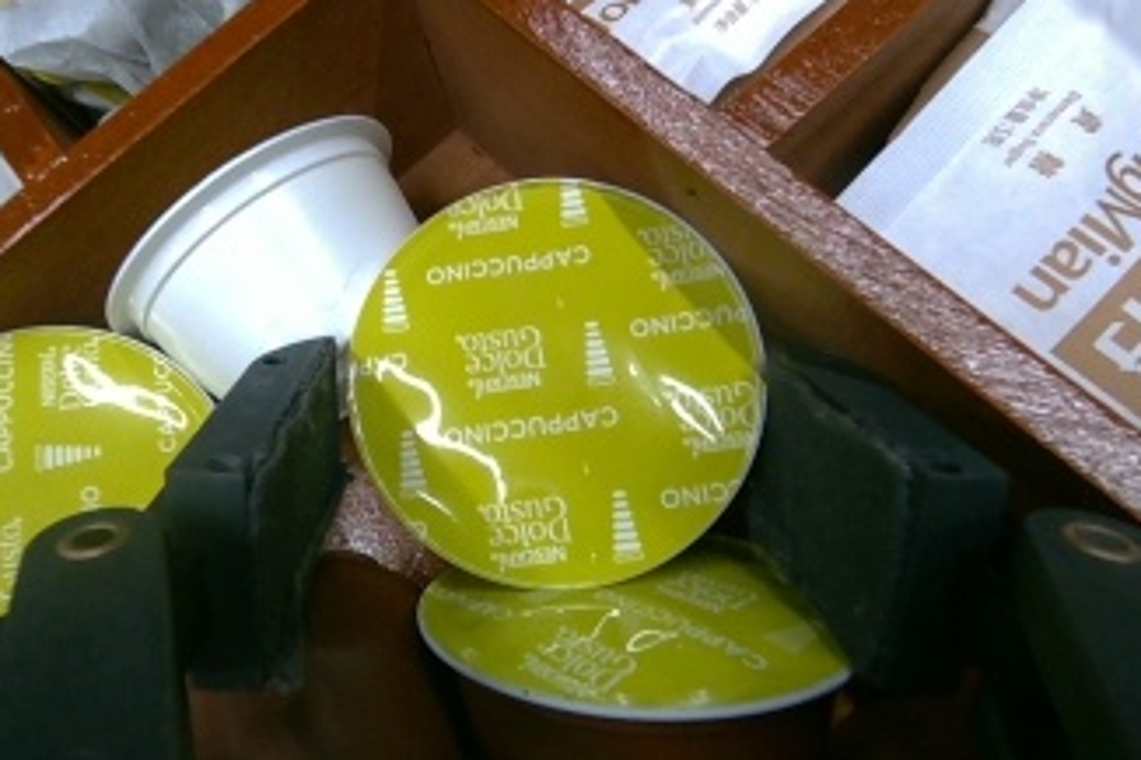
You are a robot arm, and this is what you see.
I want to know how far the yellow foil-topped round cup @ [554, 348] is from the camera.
I'd estimate 3.9 inches.
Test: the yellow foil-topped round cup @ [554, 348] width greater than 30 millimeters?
Yes.
